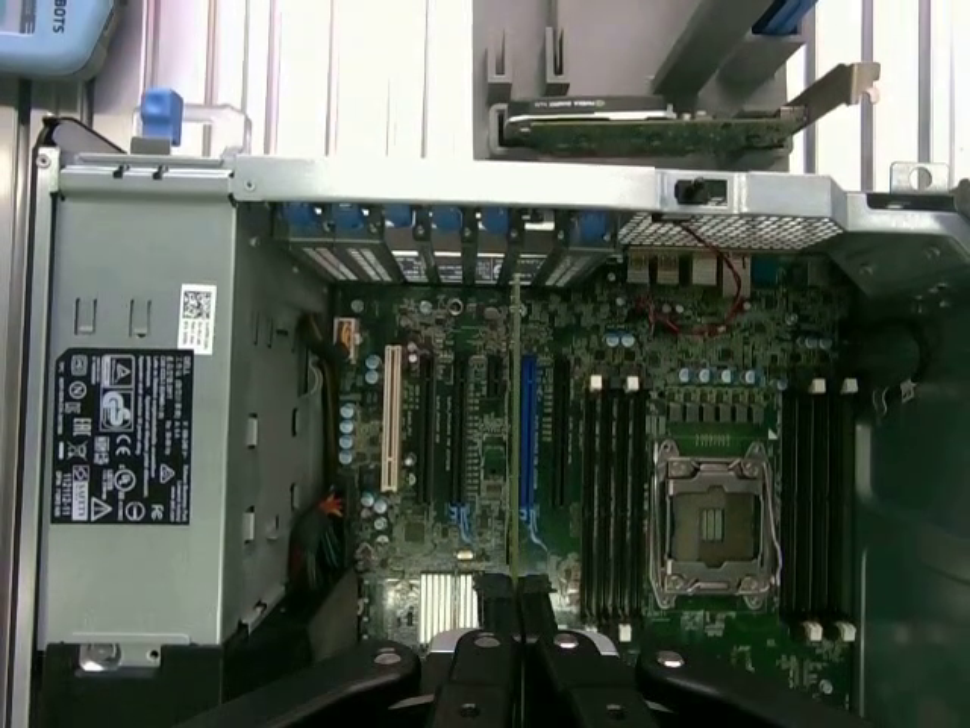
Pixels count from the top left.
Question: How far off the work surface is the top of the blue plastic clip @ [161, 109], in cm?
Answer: 15.4cm.

